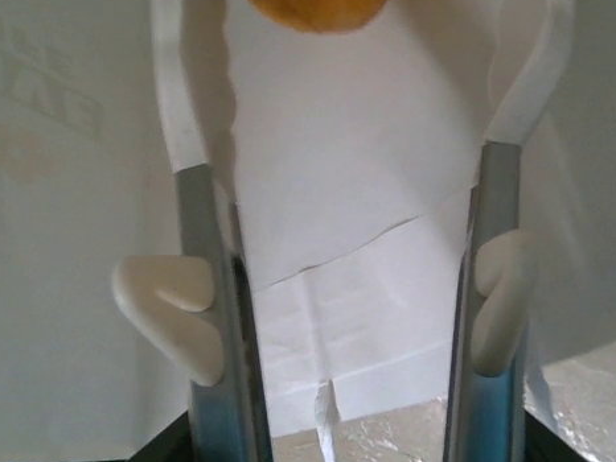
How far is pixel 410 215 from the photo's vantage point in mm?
196

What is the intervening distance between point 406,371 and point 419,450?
0.100 feet

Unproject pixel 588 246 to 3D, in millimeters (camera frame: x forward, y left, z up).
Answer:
(158, -89, -5)

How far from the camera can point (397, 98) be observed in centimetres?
20.1

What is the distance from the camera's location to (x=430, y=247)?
0.191m

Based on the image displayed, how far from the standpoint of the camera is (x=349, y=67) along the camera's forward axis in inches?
8.45

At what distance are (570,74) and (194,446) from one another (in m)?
0.156

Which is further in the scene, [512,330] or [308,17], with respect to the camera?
[308,17]

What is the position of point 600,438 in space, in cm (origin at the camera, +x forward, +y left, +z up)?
(15.4, -9.3, -6.6)

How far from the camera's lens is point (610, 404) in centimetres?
15.3

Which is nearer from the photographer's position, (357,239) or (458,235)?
(458,235)

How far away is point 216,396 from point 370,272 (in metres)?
0.131

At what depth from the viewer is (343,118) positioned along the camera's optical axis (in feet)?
0.709

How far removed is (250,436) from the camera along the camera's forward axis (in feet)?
0.259

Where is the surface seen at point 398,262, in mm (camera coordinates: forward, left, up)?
(199, -35, -12)

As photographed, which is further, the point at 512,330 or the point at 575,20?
the point at 575,20

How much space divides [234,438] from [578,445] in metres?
0.132

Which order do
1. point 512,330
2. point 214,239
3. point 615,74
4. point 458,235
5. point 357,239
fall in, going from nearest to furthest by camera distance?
point 512,330 < point 214,239 < point 615,74 < point 458,235 < point 357,239

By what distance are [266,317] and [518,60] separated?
149mm

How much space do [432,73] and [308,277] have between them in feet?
0.319

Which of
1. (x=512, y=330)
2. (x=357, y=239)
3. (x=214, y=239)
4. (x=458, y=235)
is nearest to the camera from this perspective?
(x=512, y=330)

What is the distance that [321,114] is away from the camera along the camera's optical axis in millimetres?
223

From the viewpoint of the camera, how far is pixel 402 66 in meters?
0.200
